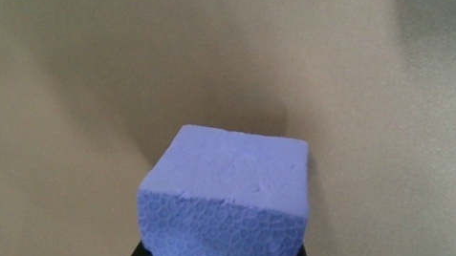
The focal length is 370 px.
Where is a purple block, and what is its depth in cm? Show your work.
Position in the image: (223, 197)
Edge pixels: (139, 221), (301, 243)
Apparent size = √((301 - 139)² + (243 - 221)²) = 163 px
True size ≈ 5.4 cm
Depth = focal length · true size / apparent size = 370 · 5.4 / 163 = 12.3 cm
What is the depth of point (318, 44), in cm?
17.9
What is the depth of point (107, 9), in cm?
20.1
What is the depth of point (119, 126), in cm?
21.7
